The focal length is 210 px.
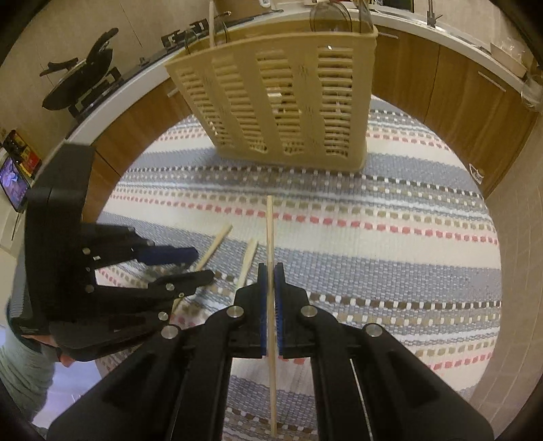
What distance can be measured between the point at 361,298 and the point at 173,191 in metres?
0.258

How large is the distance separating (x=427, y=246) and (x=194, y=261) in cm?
23.6

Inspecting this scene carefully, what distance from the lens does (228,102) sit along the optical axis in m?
0.173

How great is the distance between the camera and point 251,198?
225mm

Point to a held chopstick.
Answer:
(269,233)

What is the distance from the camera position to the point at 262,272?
11.4 cm

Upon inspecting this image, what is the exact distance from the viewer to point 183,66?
0.455ft

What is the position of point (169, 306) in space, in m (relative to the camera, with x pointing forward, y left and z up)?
(0.130, 0.074, -0.062)

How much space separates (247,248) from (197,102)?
0.162m

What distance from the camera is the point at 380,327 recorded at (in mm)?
65

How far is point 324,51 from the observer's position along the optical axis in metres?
0.101

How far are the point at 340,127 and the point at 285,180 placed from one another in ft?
0.280

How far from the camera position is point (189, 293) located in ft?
0.524

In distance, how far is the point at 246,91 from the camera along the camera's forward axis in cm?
15.3

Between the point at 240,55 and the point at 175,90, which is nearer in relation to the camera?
the point at 240,55

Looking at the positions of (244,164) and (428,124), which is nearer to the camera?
(244,164)

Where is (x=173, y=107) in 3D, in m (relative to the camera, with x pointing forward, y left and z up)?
(0.468, 0.269, 0.313)

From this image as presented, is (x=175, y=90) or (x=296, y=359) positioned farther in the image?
(x=175, y=90)
